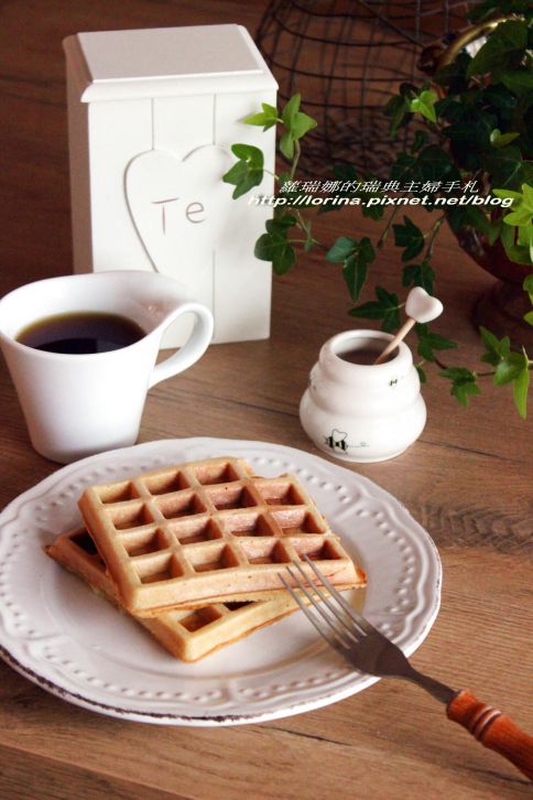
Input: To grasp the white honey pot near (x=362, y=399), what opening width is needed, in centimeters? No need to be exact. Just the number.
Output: 7
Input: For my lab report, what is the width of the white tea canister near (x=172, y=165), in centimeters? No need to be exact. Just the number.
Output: 11
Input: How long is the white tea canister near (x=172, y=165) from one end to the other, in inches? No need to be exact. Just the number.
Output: 7
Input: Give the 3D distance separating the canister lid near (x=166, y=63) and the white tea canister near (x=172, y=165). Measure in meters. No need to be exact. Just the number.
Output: 0.06
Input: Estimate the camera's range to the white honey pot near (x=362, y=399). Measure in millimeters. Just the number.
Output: 936
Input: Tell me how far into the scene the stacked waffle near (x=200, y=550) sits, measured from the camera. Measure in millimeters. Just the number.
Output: 835
